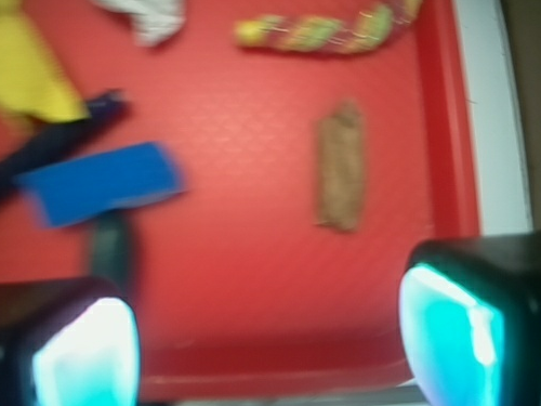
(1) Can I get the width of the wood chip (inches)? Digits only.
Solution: 1.0
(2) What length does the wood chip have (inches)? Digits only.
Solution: 2.6
